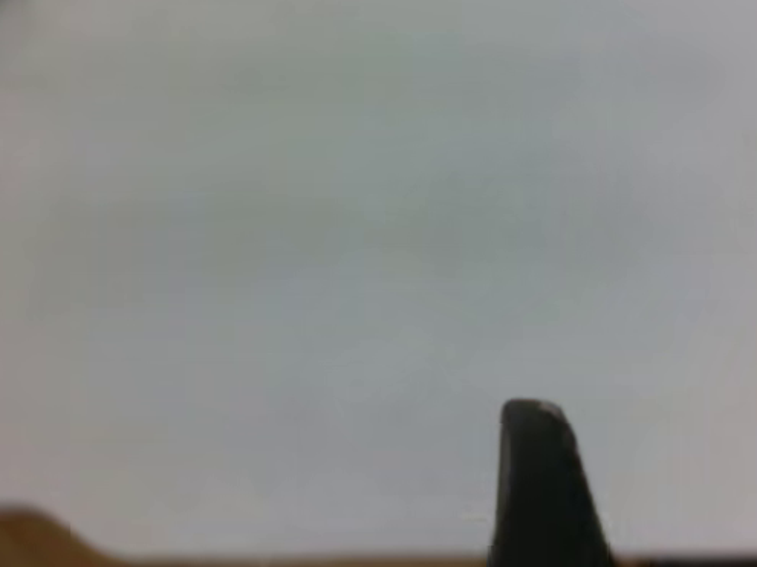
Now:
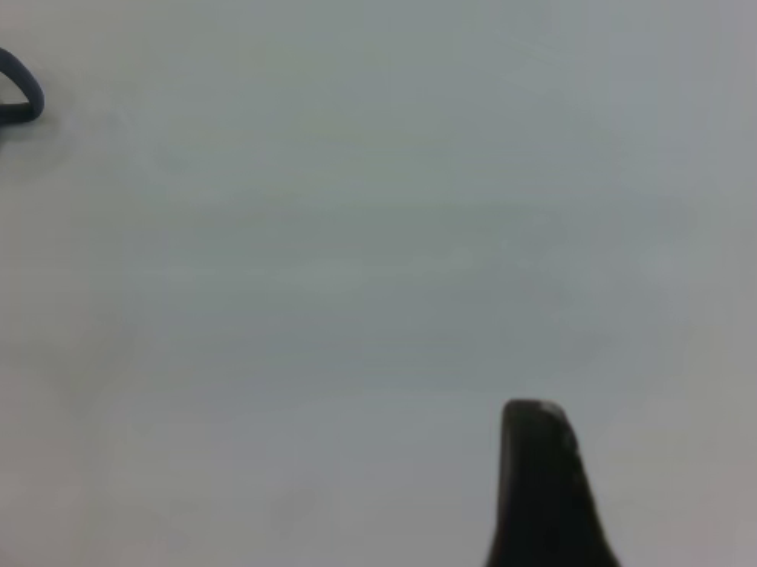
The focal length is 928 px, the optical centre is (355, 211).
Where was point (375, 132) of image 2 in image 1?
[370, 9]
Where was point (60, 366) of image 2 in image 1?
[38, 254]
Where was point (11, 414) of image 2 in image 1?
out of view
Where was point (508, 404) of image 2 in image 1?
on the gripper
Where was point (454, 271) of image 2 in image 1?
[451, 163]
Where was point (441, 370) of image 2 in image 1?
[434, 267]
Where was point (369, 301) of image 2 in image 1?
[361, 194]
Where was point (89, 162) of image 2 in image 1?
[62, 35]
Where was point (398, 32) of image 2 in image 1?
out of view
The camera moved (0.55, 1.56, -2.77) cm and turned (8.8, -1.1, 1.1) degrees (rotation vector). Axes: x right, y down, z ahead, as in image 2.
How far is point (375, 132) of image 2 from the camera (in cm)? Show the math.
Same point in image 1: (370, 9)
Lens distortion: small
With the camera's turn undone = (370, 9) rotated by (-8.8, 1.1, -1.1) degrees = (385, 154)
Disparity in y = 154 - 132 = 22 px
Pixels from centre = 154 - 211 = -57 px
Depth = (focal length * move down - pixels from centre * move ahead) / disparity = (928 * 1.56 - (-57) * (-2.77)) / 22 = (1447.68 - 157.89) / 22 = 1289.79 / 22 = 58.6 cm
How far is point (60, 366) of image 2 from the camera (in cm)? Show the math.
Same point in image 1: (38, 254)
Lens distortion: small
With the camera's turn undone = (38, 254) rotated by (-8.8, 1.1, -1.1) degrees = (54, 404)
Disparity in y = 404 - 366 = 38 px
Pixels from centre = 404 - 211 = 193 px
Depth = (focal length * move down - pixels from centre * move ahead) / disparity = (928 * 1.56 - 193 * (-2.77)) / 38 = (1447.68 - (-534.61)) / 38 = 1982.29 / 38 = 52.2 cm
